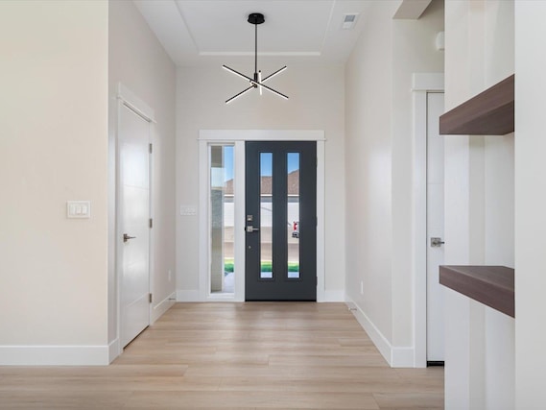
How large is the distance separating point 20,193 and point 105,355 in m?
1.35

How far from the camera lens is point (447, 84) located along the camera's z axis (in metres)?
1.75

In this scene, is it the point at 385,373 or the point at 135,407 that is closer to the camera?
the point at 135,407

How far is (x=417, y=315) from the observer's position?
289 cm

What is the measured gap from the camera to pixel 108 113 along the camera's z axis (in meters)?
2.91

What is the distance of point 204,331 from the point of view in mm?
3718

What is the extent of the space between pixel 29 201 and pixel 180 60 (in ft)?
8.81

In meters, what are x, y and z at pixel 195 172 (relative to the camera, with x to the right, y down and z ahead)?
(-0.99, -0.42, 4.99)

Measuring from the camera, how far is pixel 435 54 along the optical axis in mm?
2943

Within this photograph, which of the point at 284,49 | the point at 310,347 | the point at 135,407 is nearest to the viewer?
the point at 135,407

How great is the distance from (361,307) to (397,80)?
2262 millimetres

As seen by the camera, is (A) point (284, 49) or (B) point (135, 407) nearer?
(B) point (135, 407)

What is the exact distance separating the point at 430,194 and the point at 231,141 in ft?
9.24

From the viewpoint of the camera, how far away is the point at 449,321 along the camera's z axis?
1.65 meters

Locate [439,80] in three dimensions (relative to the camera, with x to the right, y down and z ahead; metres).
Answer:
(1.25, -0.93, 2.92)

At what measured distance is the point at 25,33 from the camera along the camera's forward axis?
2906 mm

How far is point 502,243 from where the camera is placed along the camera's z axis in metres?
1.41

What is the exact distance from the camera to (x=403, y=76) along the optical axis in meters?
2.93

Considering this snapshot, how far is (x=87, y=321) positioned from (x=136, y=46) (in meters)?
2.39

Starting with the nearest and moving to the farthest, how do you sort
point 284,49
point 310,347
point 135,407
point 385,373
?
point 135,407 < point 385,373 < point 310,347 < point 284,49

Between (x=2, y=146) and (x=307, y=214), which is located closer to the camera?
(x=2, y=146)

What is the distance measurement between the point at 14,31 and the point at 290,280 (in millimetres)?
3776

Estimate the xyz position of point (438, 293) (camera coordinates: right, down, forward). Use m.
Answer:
(1.23, 0.66, 2.90)
